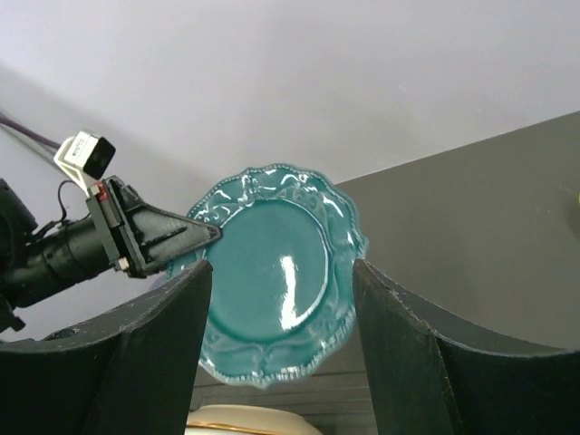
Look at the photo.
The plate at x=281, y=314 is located 17 centimetres from the end effector's fingertips.
